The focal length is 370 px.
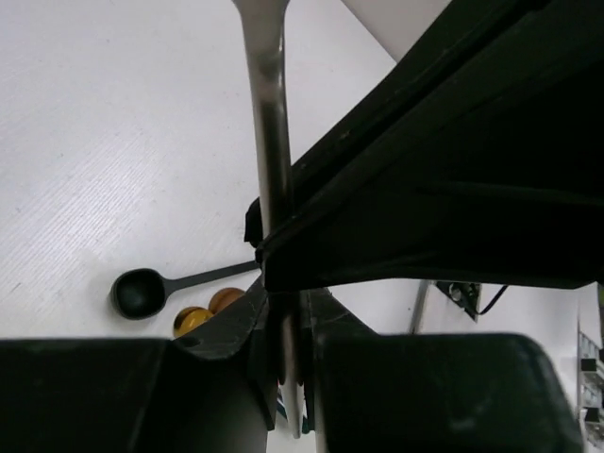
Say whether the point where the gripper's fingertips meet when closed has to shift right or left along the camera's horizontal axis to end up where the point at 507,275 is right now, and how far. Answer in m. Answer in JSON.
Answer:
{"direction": "right", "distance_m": 0.052}

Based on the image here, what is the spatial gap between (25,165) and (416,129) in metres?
0.375

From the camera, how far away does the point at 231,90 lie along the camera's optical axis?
0.481 meters

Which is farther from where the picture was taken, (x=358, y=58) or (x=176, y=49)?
(x=358, y=58)

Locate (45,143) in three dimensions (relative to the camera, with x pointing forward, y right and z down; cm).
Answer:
(33.8, -24.0, -8.1)

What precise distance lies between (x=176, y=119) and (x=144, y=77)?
57 mm

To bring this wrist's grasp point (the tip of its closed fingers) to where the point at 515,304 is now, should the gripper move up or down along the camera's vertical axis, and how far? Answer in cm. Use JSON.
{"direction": "down", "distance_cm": 13.0}

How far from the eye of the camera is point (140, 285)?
1.089ft

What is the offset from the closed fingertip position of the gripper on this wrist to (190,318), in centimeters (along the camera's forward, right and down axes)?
(21.6, -10.8, 7.0)

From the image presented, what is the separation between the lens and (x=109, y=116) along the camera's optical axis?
0.379 m

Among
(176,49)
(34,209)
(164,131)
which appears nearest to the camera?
(34,209)

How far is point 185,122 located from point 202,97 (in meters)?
0.046

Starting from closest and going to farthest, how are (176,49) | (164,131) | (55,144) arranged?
1. (55,144)
2. (164,131)
3. (176,49)

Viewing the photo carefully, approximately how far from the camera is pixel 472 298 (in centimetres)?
64.5

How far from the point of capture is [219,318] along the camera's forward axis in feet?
0.297

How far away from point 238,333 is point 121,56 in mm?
435

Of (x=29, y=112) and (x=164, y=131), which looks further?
(x=164, y=131)

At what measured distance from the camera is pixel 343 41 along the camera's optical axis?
65.8 centimetres

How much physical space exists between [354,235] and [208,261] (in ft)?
1.131

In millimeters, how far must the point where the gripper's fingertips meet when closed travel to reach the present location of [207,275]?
253

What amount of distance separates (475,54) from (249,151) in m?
0.421

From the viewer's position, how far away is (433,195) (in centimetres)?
7.0

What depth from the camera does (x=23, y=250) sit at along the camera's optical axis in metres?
0.306

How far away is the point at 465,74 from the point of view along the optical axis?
62mm

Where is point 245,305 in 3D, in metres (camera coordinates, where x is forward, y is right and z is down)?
(0.099, -0.016, 0.020)

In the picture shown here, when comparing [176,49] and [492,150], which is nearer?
[492,150]

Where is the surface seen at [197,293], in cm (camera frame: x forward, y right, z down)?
(38.1, -11.1, 6.3)
